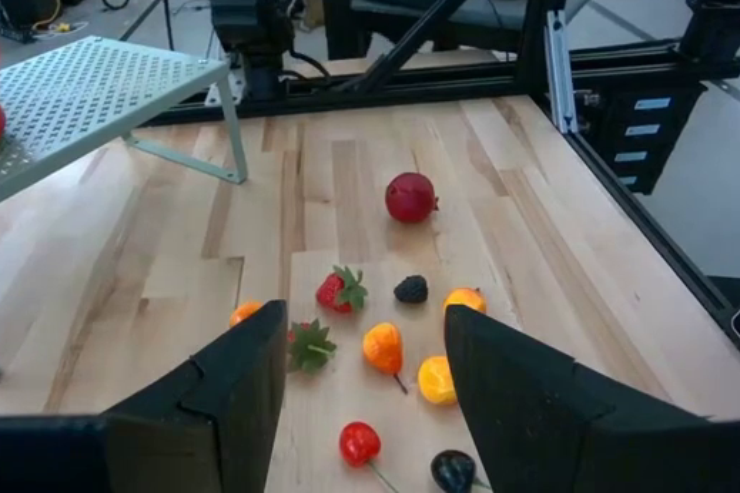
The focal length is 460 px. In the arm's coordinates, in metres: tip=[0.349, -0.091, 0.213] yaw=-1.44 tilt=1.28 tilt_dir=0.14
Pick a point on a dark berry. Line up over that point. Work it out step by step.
Dark berry: pixel (411, 292)
Where the gripper would land: below the image
Gap right in the image: about 0.051 m
Gap up in the image: about 0.191 m
Image right, in the arm's axes = (cos(yaw), sin(yaw)) = (cos(-1.44), sin(-1.44)) = (0.130, -0.991)
Image up, in the arm's axes = (-sin(yaw), cos(yaw)) = (0.991, 0.130)
Move = gap right * image right + gap up * image up = 0.051 * (0.130, -0.991) + 0.191 * (0.991, 0.130) = (0.196, -0.026) m
Target = tip + move = (0.349, -0.091) + (0.196, -0.026) = (0.545, -0.117) m
Distance to move = sqrt(0.196^2 + (-0.026)^2) = 0.198 m
Lined up before moving (within 0.02 m)? 0.198 >= 0.02, so no
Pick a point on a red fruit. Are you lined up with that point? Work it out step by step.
Red fruit: pixel (411, 200)
Where the gripper would land: below the image
Gap right in the image: about 0.064 m
Gap up in the image: about 0.285 m
Image right, in the arm's axes = (cos(yaw), sin(yaw)) = (cos(-1.44), sin(-1.44)) = (0.130, -0.991)
Image up, in the arm's axes = (-sin(yaw), cos(yaw)) = (0.991, 0.130)
Move = gap right * image right + gap up * image up = 0.064 * (0.130, -0.991) + 0.285 * (0.991, 0.130) = (0.291, -0.026) m
Target = tip + move = (0.349, -0.091) + (0.291, -0.026) = (0.640, -0.117) m
Distance to move = sqrt(0.291^2 + (-0.026)^2) = 0.292 m
Lined up (within 0.02 m)? 0.292 >= 0.02, so no
